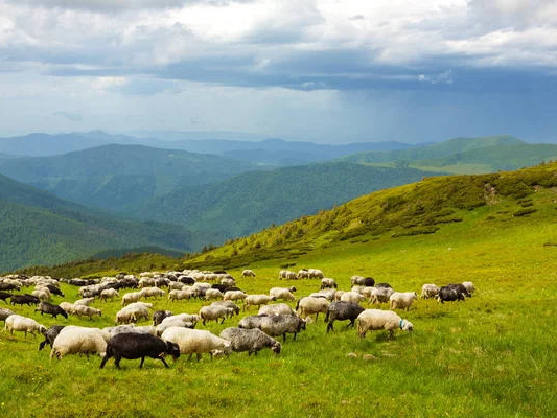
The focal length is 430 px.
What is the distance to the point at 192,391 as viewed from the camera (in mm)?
13561

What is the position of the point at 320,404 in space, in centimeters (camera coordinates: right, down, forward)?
(122, 576, 1273)

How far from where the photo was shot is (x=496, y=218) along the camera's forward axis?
264 ft

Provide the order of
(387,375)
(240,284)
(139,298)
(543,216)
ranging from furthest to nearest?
(543,216) > (240,284) > (139,298) > (387,375)

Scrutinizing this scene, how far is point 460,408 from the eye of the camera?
12.7 m

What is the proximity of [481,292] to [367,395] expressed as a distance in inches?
999

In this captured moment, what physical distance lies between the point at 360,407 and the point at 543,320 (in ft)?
47.8

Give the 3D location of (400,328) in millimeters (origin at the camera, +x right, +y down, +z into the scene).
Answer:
(5949, 5839, 21204)

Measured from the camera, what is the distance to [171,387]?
13.9 metres

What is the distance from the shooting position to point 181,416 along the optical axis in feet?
39.1

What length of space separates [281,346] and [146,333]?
640 cm

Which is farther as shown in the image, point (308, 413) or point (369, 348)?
point (369, 348)

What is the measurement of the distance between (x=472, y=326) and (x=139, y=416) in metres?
16.6

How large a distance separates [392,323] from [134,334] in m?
11.7

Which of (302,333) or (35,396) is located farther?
(302,333)

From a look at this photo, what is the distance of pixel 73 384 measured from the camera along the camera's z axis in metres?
13.9

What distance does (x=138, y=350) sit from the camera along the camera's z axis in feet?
54.1

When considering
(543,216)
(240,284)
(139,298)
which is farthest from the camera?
(543,216)

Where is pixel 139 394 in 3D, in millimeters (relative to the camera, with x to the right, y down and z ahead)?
(-4236, 5656, 13092)

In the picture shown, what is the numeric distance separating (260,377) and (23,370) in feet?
27.0

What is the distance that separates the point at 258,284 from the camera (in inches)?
2198

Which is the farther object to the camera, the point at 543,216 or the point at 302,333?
the point at 543,216

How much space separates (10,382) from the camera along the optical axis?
1384 cm
